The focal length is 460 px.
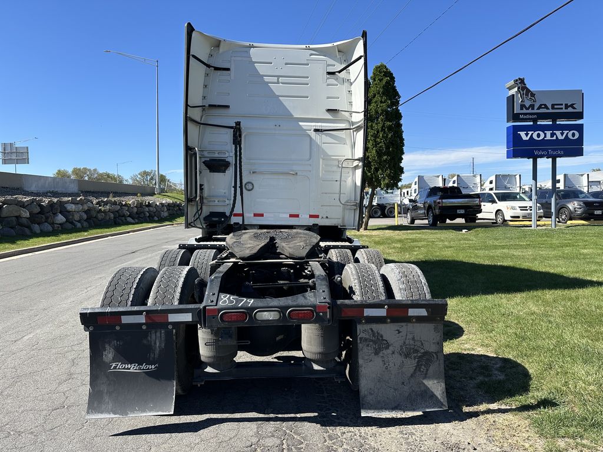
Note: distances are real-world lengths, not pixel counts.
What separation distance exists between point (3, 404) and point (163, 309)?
1761 mm

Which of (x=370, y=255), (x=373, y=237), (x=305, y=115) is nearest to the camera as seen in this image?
(x=370, y=255)

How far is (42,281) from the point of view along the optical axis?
30.9 feet

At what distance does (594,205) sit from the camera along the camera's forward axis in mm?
20453

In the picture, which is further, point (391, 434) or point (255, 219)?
point (255, 219)

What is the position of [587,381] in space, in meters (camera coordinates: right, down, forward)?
(2.30, 1.25, 3.67)

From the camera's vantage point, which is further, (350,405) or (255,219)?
(255,219)

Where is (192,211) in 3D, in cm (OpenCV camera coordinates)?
(-160, -21, 671)

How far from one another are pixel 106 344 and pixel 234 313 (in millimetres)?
989

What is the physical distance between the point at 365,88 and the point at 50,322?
17.4 ft

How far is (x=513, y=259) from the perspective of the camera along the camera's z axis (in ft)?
34.9

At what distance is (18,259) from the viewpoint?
517 inches

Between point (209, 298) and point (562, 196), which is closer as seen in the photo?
point (209, 298)

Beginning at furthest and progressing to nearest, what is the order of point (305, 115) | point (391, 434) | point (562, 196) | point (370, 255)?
point (562, 196), point (305, 115), point (370, 255), point (391, 434)

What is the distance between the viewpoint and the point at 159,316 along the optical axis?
3.18 meters

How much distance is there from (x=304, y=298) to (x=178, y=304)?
3.09 ft

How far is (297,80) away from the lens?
6637mm

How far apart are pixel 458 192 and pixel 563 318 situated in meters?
18.5

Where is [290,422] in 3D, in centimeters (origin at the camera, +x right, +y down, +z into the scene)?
(-8, 145, 336)

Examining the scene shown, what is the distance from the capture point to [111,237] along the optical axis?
68.7 ft

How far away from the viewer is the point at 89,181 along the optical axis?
30.2m

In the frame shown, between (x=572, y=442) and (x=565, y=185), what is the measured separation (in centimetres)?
6256

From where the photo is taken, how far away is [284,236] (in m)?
4.51
